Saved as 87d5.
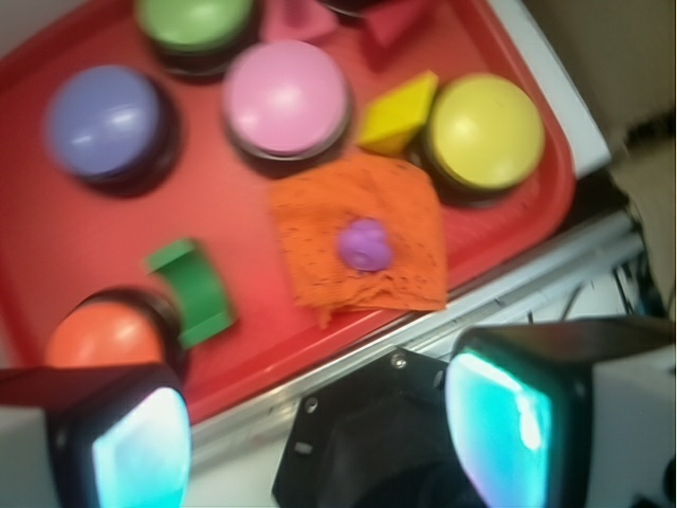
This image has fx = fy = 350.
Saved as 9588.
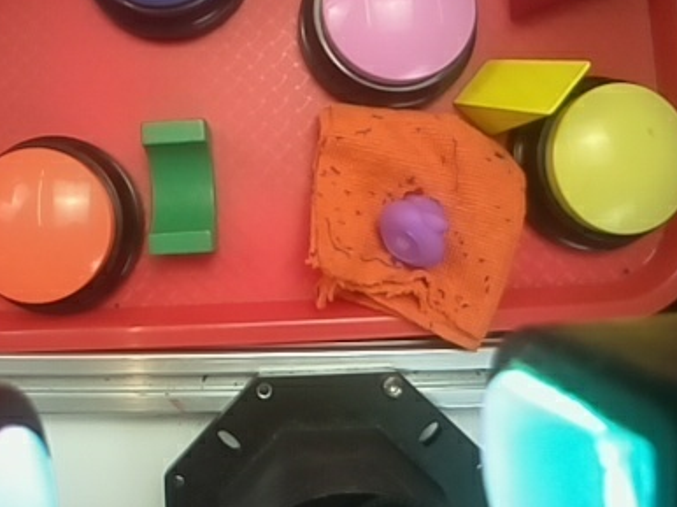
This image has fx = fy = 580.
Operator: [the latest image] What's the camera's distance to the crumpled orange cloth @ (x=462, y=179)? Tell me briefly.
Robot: That's 266 millimetres.
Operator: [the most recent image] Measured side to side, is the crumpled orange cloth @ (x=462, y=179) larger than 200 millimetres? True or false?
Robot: false
